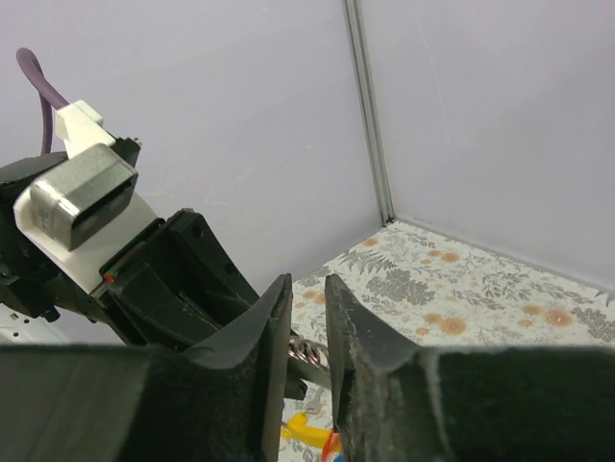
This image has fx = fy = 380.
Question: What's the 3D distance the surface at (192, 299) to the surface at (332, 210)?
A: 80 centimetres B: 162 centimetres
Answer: A: 80 centimetres

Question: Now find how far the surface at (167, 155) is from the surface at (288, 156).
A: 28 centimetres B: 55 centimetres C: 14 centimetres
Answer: A: 28 centimetres

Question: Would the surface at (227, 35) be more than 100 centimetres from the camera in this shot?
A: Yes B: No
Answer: B: No

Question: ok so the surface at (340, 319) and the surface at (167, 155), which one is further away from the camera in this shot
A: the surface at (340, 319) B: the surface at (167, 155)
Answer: B: the surface at (167, 155)

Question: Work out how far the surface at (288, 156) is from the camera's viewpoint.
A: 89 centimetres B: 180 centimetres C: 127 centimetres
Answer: A: 89 centimetres

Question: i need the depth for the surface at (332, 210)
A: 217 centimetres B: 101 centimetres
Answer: B: 101 centimetres

